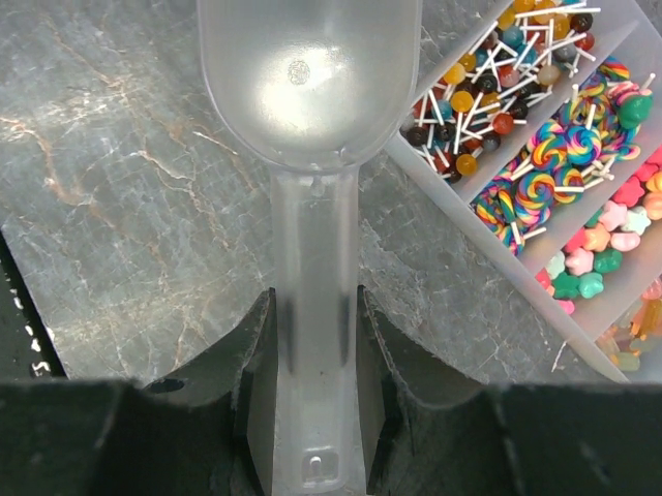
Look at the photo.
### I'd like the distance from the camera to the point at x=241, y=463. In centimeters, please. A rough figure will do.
Maybe 7 cm.

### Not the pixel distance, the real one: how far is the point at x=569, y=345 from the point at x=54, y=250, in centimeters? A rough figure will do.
About 42 cm apart.

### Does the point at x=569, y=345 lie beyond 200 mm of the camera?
Yes.

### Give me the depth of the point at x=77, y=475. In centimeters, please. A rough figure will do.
Roughly 3 cm.

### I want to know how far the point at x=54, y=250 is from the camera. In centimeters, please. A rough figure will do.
It's 31 cm away.

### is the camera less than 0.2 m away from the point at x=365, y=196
No.

